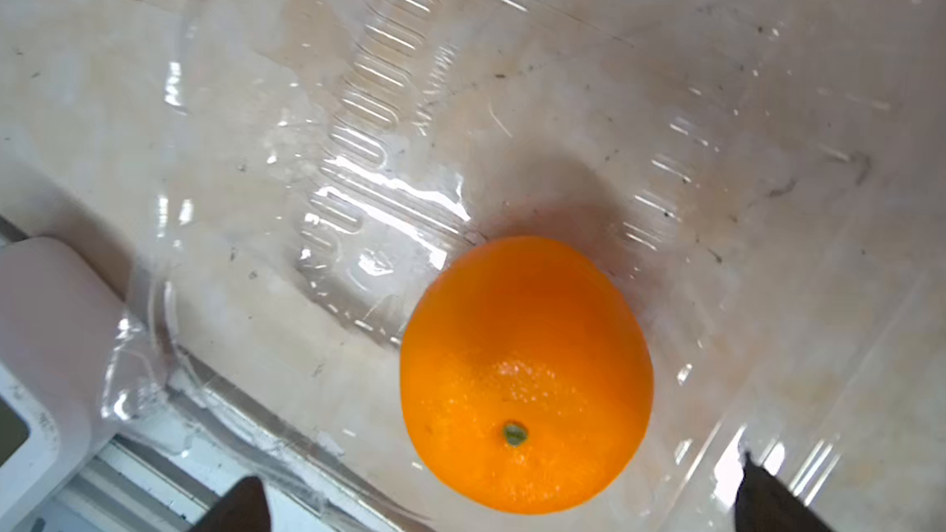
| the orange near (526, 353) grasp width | 7.2cm |
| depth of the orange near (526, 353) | 14.7cm |
